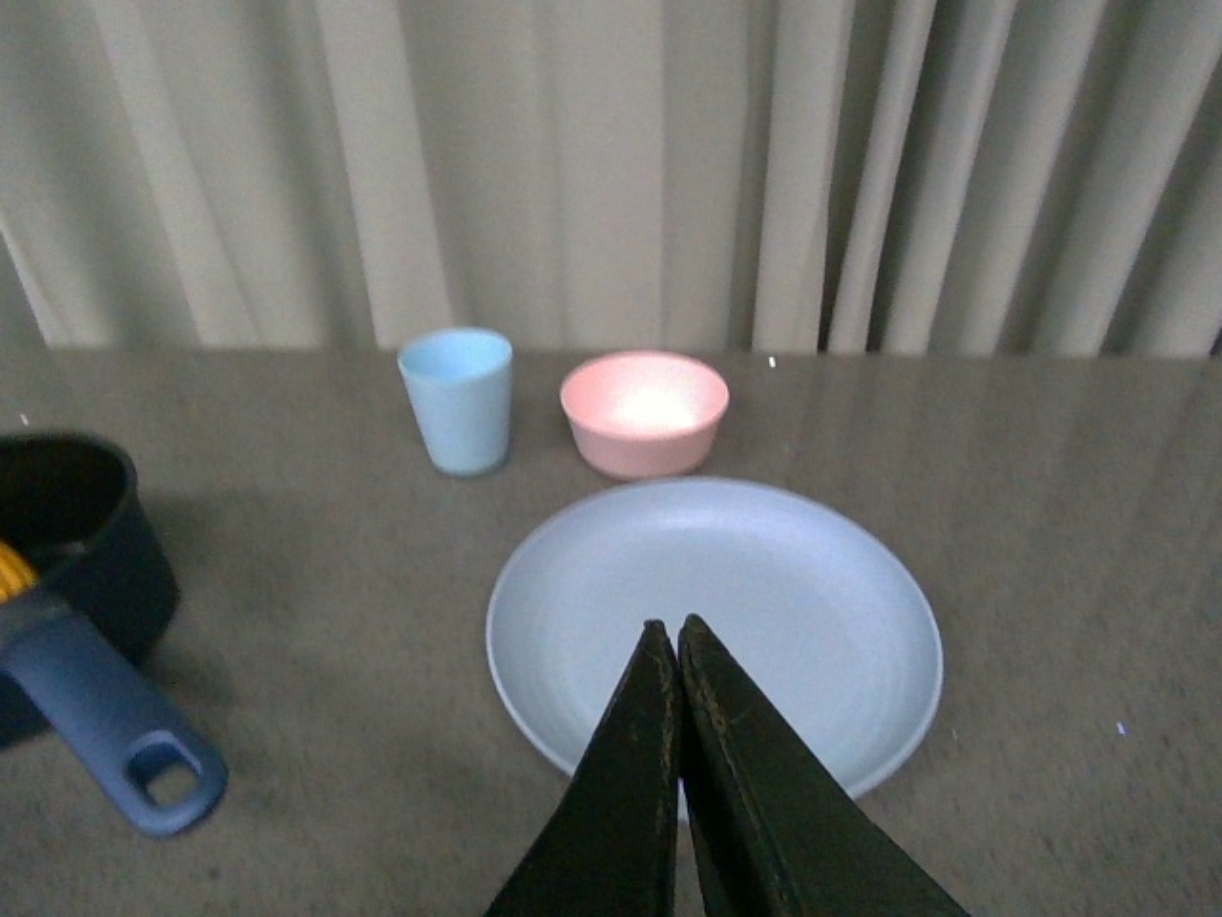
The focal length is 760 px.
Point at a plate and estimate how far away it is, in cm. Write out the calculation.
Position in the image: (816, 610)
Edges: (489, 615), (940, 648)
Apparent size = sqrt((940 - 489)**2 + (648 - 615)**2) = 452 px
Actual size ~ 22.5 cm
Depth = focal length * actual size / apparent size = 760 * 22.5 / 452 = 37.8 cm
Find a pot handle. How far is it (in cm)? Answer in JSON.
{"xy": [121, 726], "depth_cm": 26.1}
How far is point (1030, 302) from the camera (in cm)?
70.1
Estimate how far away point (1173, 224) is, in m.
0.640
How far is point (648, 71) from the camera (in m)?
0.566
